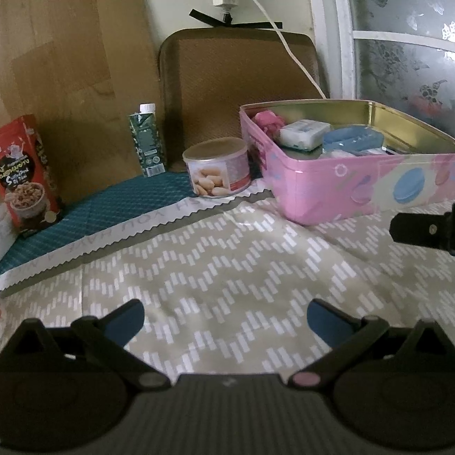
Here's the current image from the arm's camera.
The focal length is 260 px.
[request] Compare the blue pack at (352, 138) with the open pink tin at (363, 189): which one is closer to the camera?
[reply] open pink tin
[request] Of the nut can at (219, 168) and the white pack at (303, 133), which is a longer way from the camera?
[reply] white pack
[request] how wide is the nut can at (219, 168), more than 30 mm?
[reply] yes
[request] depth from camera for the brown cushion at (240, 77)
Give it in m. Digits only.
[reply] 0.437
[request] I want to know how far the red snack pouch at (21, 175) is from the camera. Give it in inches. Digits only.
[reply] 11.5
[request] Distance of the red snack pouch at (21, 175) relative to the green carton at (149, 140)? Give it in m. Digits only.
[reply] 0.222
